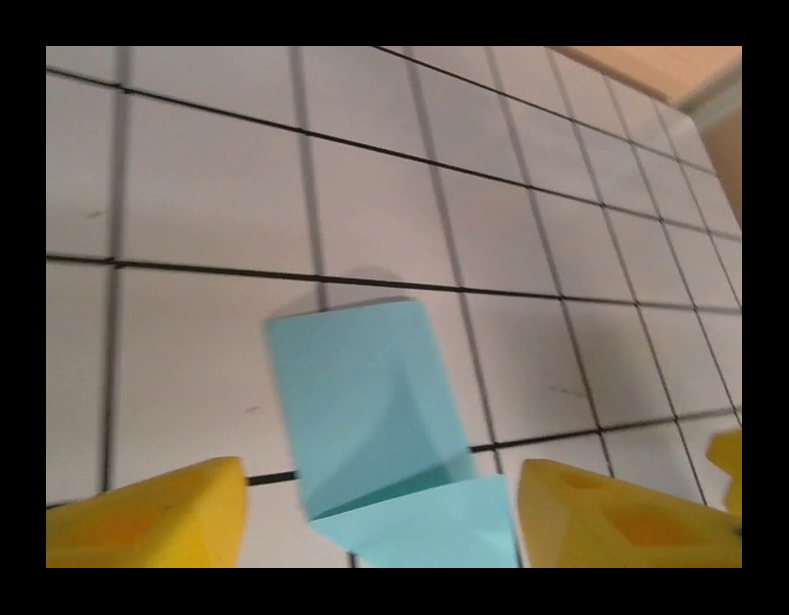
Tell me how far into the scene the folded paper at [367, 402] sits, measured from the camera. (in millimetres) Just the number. 241
